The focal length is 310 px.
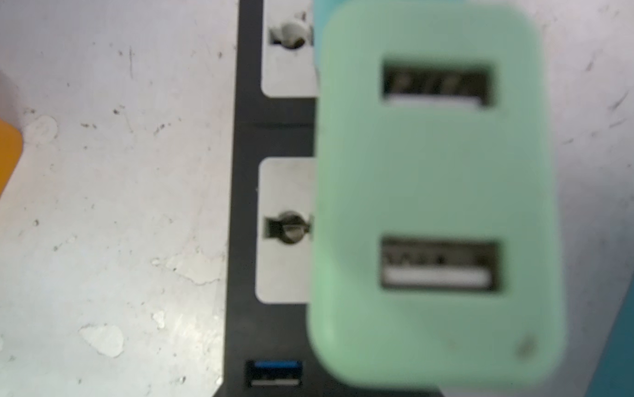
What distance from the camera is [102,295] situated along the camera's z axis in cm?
12.0

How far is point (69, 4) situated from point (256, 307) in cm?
15.1

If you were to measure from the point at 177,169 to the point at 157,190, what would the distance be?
11 mm

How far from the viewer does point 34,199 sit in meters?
0.129

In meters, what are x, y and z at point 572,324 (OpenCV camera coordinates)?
(0.087, 0.040, 0.101)

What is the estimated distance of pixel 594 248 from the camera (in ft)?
0.341

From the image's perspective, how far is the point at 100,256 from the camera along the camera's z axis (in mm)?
123

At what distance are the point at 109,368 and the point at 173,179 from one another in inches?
2.77

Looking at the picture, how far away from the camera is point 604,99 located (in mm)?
110

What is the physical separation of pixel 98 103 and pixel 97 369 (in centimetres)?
9.8

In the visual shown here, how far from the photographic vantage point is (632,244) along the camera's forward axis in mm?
103

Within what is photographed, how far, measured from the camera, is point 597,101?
11.0cm

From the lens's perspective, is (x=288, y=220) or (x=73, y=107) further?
(x=73, y=107)

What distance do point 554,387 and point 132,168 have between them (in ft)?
0.556

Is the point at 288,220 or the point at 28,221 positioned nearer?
the point at 288,220

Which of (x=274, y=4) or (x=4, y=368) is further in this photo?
(x=4, y=368)

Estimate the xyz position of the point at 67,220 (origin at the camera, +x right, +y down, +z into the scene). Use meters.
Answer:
(-0.099, 0.009, 0.126)

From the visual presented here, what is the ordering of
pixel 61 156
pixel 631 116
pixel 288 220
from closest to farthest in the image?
pixel 288 220 < pixel 631 116 < pixel 61 156

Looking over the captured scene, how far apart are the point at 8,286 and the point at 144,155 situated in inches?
2.86

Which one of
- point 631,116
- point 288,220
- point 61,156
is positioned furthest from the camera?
point 61,156

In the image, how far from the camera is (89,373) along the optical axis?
0.117m

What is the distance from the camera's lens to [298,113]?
8.1 centimetres

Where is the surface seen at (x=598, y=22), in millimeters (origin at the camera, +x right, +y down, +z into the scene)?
(103, -60, 114)
